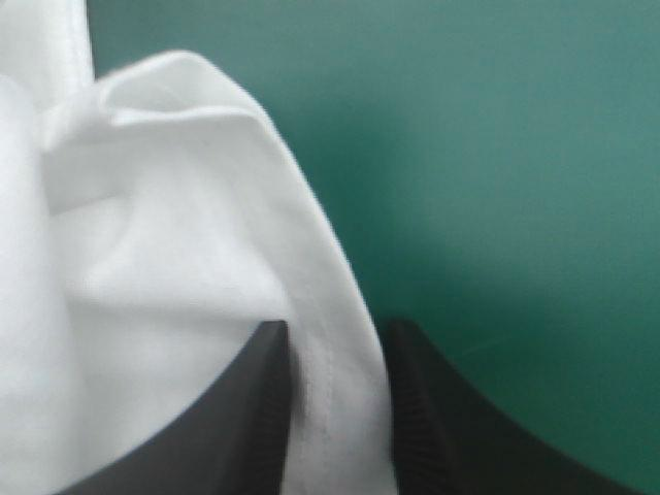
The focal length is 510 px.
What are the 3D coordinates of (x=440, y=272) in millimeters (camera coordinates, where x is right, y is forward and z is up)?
(26, 117, -11)

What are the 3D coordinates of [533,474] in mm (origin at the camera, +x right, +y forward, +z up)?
(25, 62, -31)

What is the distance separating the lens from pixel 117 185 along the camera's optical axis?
0.367 ft

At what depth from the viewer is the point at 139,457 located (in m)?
0.068

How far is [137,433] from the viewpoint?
0.121 meters

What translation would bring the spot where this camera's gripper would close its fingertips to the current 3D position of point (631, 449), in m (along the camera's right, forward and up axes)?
(0.071, 0.000, -0.022)

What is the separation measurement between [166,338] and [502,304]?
78mm

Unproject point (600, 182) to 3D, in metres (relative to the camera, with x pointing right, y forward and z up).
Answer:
(0.059, 0.112, 0.009)

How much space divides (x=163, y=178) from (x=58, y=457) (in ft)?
0.215

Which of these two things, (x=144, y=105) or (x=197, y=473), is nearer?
(x=197, y=473)

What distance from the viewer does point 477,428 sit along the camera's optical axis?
0.075m

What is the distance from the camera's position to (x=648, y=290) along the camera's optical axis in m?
0.116

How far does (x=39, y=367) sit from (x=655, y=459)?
0.466ft

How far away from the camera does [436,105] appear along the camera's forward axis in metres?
0.111

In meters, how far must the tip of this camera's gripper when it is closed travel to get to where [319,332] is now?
0.010

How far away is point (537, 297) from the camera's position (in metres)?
0.118

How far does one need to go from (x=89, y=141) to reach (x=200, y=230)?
0.029 metres

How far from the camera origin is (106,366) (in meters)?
0.118

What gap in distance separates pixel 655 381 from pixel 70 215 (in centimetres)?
13.8

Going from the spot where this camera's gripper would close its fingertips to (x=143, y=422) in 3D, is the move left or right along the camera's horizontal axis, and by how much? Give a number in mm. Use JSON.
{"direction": "left", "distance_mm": 45}

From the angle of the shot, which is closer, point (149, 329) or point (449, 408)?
point (449, 408)

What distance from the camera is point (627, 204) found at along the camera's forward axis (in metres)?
0.113

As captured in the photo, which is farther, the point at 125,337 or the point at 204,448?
the point at 125,337

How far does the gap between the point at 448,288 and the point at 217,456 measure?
0.221ft
